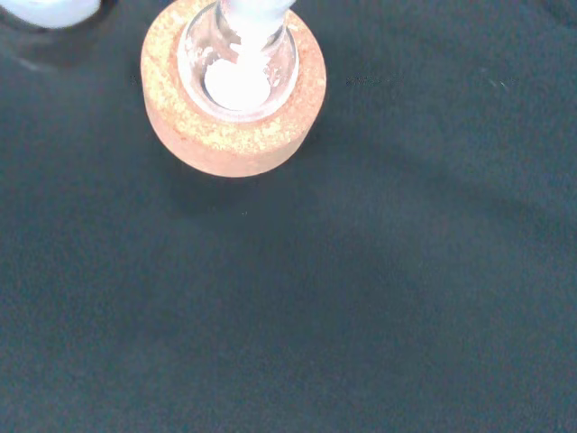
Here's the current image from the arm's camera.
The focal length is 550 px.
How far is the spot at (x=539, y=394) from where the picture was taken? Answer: About 259mm.
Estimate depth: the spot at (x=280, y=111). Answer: About 234mm.
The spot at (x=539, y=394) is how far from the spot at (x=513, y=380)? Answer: About 14mm.
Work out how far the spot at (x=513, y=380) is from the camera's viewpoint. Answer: About 258mm.
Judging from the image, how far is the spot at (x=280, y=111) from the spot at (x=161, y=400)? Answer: About 128mm.
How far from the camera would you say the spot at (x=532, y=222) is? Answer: About 282mm.
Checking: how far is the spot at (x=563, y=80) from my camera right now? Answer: About 309mm.
